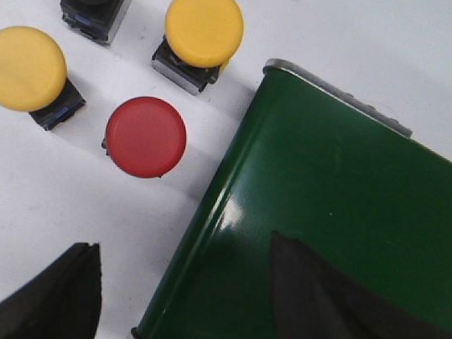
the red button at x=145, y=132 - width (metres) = 0.037
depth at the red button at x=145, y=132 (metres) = 0.193
